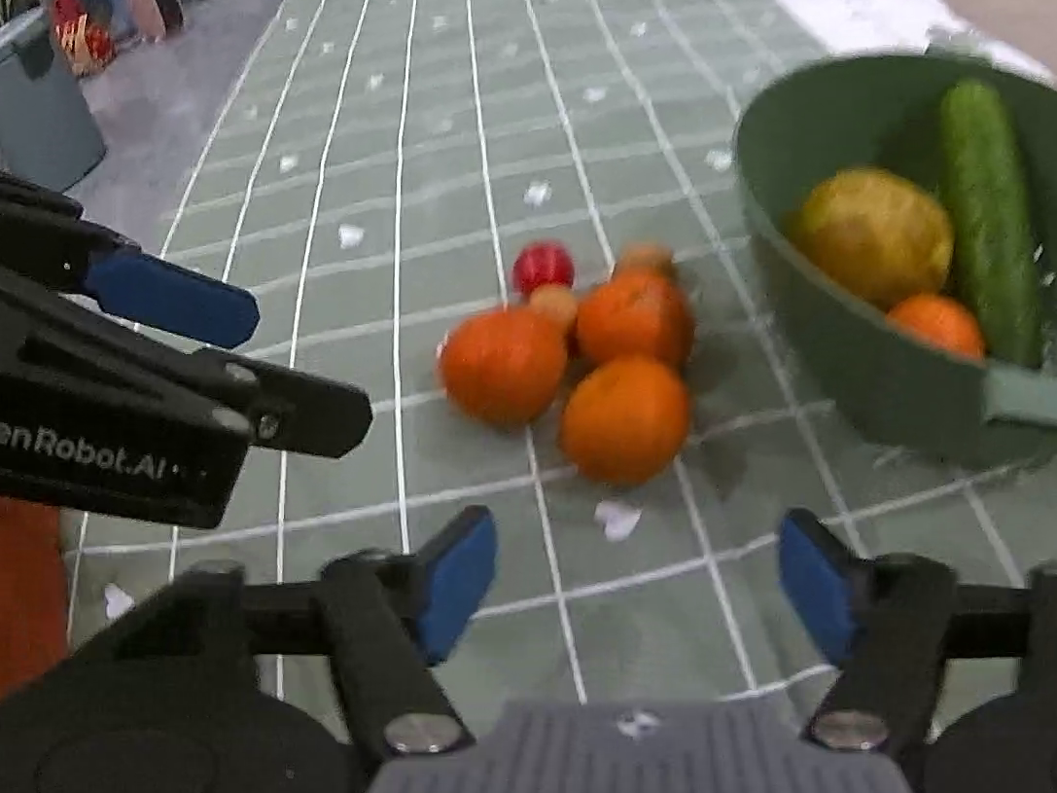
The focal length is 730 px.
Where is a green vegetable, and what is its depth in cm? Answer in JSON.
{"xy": [981, 178], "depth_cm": 26.2}
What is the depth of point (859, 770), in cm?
4.7
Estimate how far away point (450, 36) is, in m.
0.514
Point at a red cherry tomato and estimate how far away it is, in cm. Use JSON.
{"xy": [544, 262], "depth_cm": 29.8}
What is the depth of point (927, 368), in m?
0.184
